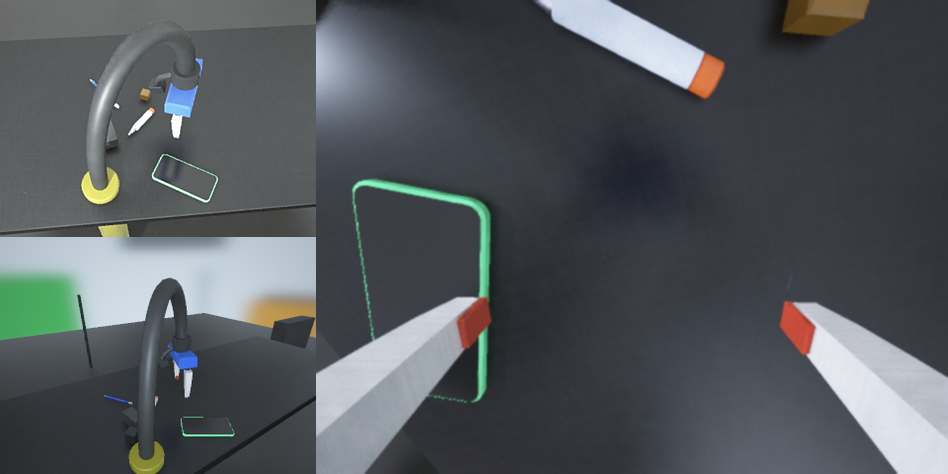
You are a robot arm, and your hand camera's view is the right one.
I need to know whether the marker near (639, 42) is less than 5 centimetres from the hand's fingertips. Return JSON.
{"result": false}
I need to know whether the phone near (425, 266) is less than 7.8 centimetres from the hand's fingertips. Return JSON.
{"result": false}
